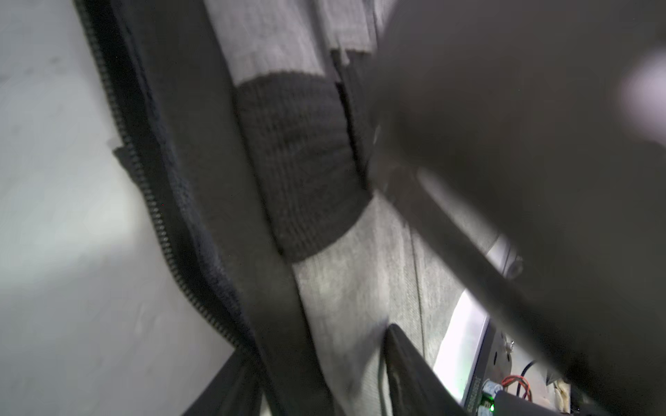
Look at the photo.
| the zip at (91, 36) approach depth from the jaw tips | 1.1 cm |
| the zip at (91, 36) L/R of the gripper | left |
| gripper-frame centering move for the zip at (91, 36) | left 6.2 cm; up 9.8 cm |
